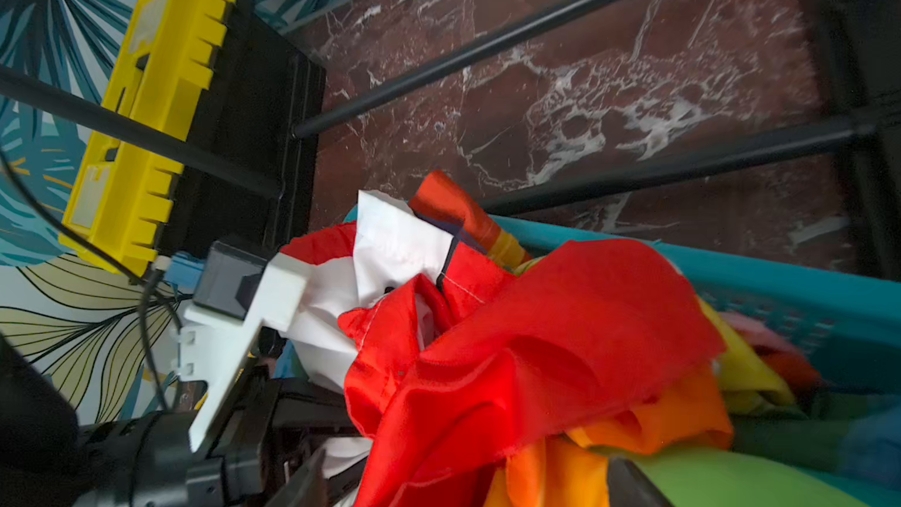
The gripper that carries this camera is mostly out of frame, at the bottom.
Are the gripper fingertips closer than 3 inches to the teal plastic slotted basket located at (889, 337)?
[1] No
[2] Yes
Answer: 1
